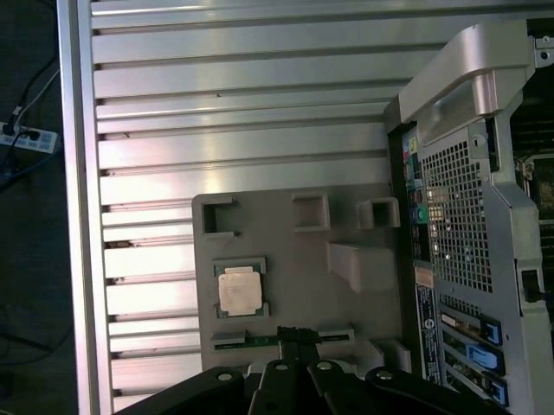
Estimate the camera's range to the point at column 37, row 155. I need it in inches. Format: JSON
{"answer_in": 45.7}

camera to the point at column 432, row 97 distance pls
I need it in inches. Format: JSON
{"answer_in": 10.4}

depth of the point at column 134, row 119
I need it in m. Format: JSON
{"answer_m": 0.375}

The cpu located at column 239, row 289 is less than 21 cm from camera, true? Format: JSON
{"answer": false}

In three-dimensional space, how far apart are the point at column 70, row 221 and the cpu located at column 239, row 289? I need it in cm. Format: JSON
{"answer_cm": 19.8}

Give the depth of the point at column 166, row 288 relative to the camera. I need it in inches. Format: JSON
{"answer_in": 14.5}

